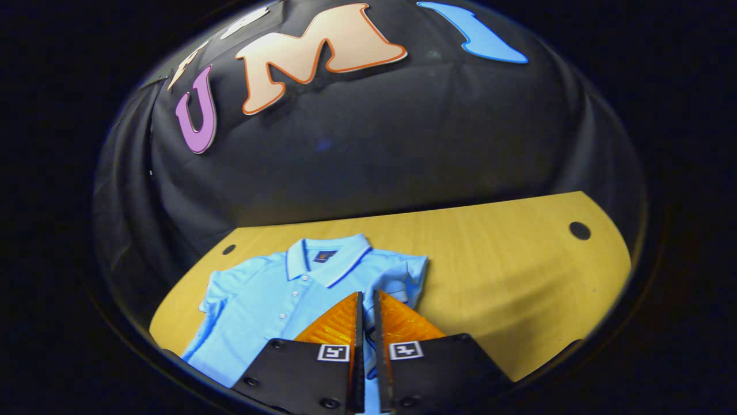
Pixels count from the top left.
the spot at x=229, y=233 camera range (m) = 0.527
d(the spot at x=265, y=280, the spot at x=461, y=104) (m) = 0.492
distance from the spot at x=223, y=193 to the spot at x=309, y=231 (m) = 0.333
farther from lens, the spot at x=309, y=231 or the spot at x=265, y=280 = spot at x=309, y=231
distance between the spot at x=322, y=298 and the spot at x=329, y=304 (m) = 0.016
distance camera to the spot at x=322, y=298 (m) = 0.222
